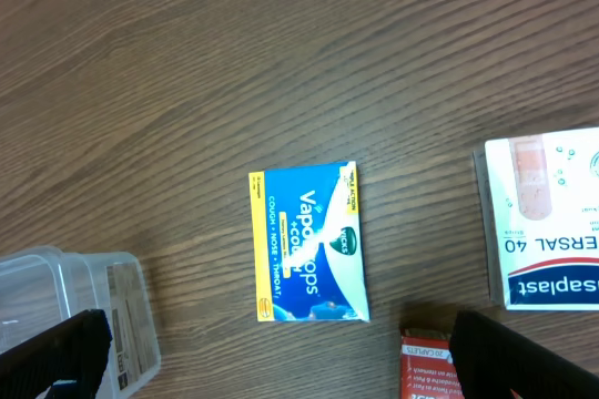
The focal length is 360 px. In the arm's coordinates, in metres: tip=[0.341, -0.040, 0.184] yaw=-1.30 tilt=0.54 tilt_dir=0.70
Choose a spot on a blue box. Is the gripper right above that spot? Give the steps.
Blue box: pixel (306, 245)
Spot straight below the gripper: (331, 261)
Error right in the image ≈ -0.018 m
Error up in the image ≈ 0.011 m
Image right, in the arm's axes = (cos(yaw), sin(yaw)) = (cos(-1.30), sin(-1.30)) = (0.267, -0.964)
Image up, in the arm's axes = (-sin(yaw), cos(yaw)) = (0.964, 0.267)
Move = error right · image right + error up · image up = -0.018 · (0.267, -0.964) + 0.011 · (0.964, 0.267) = (0.006, 0.020) m
Goal = tip + move = (0.341, -0.040) + (0.006, 0.020) = (0.347, -0.020) m
Length of the move = √(0.006² + 0.020²) = 0.021 m
Lined up (within 0.02 m)? 0.021 ≥ 0.02, so no
